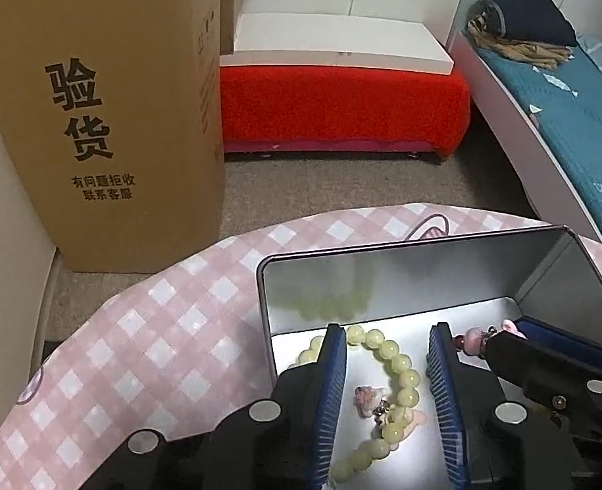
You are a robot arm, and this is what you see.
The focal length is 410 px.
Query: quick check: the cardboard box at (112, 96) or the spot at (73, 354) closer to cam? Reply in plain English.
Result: Going with the spot at (73, 354).
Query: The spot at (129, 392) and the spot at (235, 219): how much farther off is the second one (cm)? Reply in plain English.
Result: Around 100.2 centimetres, I think.
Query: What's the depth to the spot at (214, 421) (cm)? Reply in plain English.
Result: Looks like 17.3 centimetres.
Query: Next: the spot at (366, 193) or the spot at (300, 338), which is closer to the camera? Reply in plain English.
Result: The spot at (300, 338), by the look of it.
